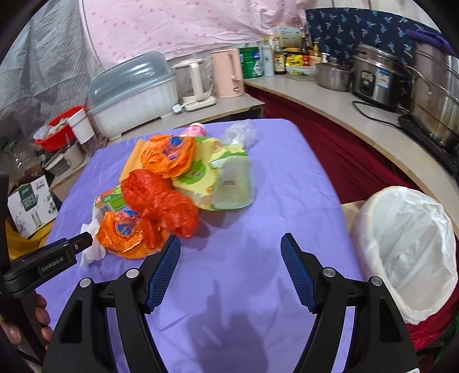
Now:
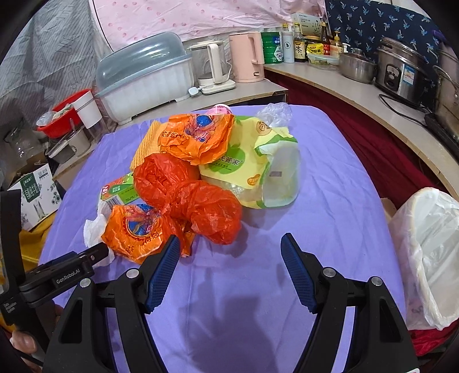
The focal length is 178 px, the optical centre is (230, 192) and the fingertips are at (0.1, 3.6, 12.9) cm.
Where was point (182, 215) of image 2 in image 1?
[156, 217]
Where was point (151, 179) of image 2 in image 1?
[134, 189]
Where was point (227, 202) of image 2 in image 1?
[185, 205]
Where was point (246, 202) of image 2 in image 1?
[204, 206]
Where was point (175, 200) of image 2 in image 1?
[150, 205]
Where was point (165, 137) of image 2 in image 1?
[146, 155]
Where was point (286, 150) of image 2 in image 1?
[235, 163]
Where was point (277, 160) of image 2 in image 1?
[227, 172]
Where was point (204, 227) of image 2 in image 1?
[169, 224]
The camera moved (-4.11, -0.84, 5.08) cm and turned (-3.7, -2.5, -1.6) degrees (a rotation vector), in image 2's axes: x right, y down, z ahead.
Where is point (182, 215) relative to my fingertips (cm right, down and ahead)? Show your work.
In image 1: (156, 217)
Lens distortion: too large to triangulate
Depth by eye ~ 18.4 cm
Right of the camera ~ -5.2 cm
Down from the camera ~ 2.4 cm
Offset = (right, down, depth) - fingertips = (-5.2, 2.4, 18.4) - (0.1, 3.6, 12.9) = (-5.3, -1.2, 5.5) cm
Would the fingertips close on that exact spot? no
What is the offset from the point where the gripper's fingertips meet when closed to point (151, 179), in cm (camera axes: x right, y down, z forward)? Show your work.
In image 1: (134, 189)
Lens distortion: too large to triangulate
Depth by eye ~ 20.6 cm
Right of the camera ~ -9.8 cm
Down from the camera ~ -1.7 cm
Offset = (right, down, depth) - fingertips = (-9.8, -1.7, 20.6) - (0.1, 3.6, 12.9) = (-9.9, -5.3, 7.7) cm
Would the fingertips close on that exact spot? no
